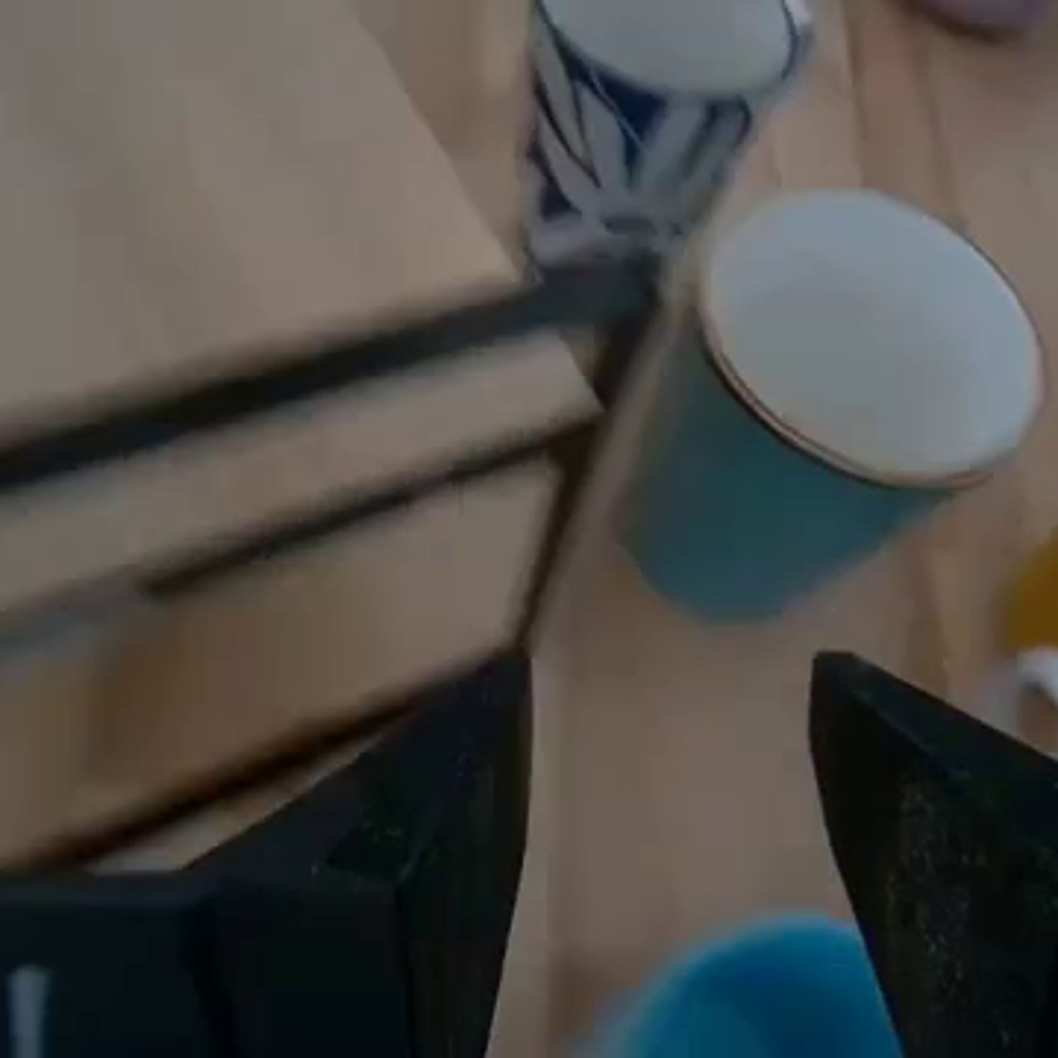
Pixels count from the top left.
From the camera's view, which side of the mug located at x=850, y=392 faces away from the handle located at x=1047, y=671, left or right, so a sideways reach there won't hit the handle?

left

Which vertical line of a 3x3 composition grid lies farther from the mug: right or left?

left

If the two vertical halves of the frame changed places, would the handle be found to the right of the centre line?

no

